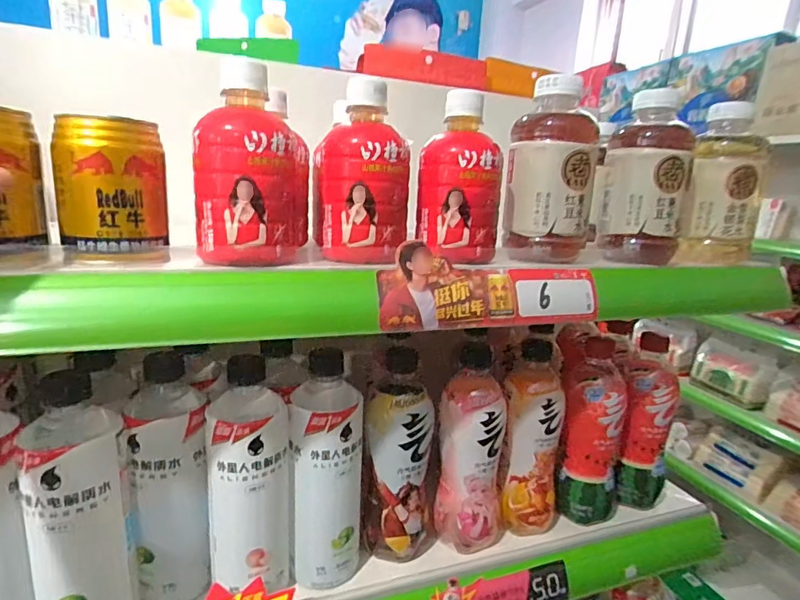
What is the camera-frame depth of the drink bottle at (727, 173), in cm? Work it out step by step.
Edges: (741, 101), (711, 264)
Real size across the line of sight ≈ 15.4 cm
Size in pixels = √((741 - 711)² + (264 - 101)²) = 166 px
Focal length ≈ 480 px
Depth = focal length · real size / size in pixels = 480 · 15.4 / 166 = 44.5 cm
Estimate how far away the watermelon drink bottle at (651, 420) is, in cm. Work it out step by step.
Edges: (654, 332), (643, 509)
Real size across the line of sight ≈ 20.5 cm
Size in pixels = √((654 - 643)² + (509 - 332)²) = 177 px
Depth = focal length · real size / size in pixels = 480 · 20.5 / 177 = 55.6 cm
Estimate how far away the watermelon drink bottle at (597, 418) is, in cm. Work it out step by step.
Edges: (599, 334), (587, 525)
Real size across the line of sight ≈ 20.8 cm
Size in pixels = √((599 - 587)² + (525 - 334)²) = 191 px
Depth = focal length · real size / size in pixels = 480 · 20.8 / 191 = 52.3 cm
